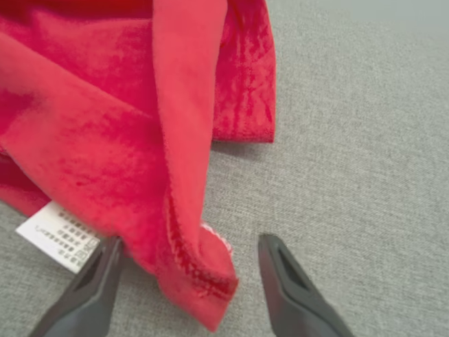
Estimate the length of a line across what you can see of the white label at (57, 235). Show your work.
Real size ≈ 1.5 cm
Edges: (45, 253), (72, 215)
Size in pixels = √((72 − 45)² + (253 − 215)²) = 47 px
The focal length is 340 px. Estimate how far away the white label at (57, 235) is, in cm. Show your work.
Distance from the camera = focal length × real size ÷ size in pixels = 340 × 1.5 ÷ 47 = 10.9 cm
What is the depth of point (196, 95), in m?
0.11
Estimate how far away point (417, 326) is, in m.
0.13
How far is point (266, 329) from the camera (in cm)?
12.2
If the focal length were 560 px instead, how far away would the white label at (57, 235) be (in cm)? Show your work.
Distance from the camera = focal length × real size ÷ size in pixels = 560 × 1.5 ÷ 47 = 17.9 cm
